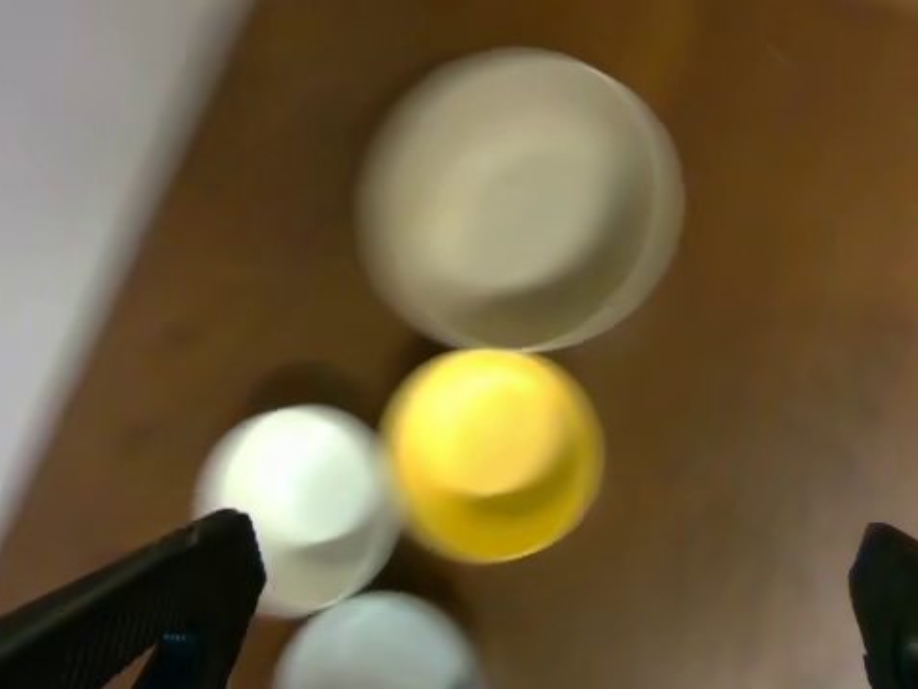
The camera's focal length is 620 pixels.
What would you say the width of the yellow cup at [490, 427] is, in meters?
Close to 0.127 meters.
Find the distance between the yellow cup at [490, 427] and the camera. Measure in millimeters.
I'd estimate 391 millimeters.
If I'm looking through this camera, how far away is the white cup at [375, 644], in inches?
Depth: 15.5 inches.
